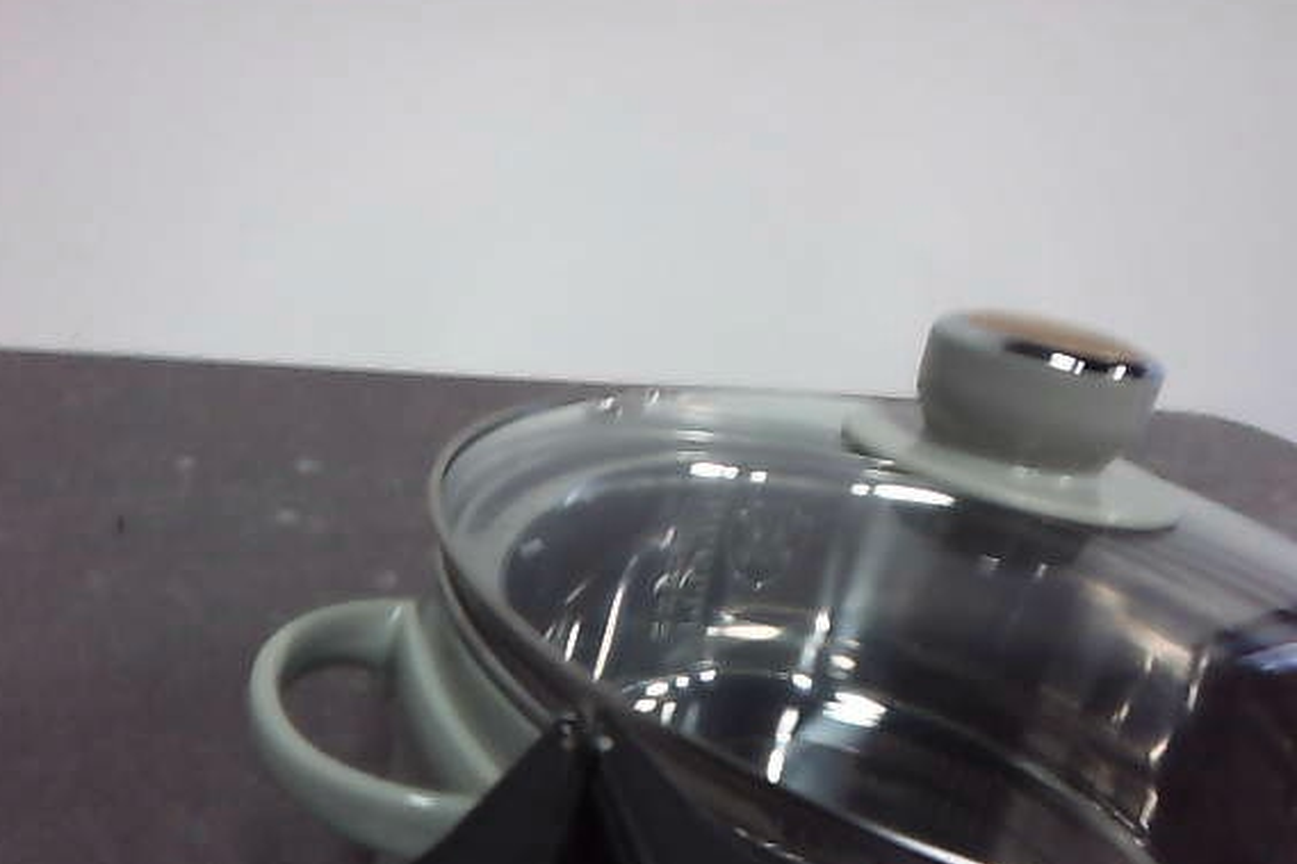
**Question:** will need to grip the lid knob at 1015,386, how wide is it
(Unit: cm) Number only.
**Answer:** 3.1

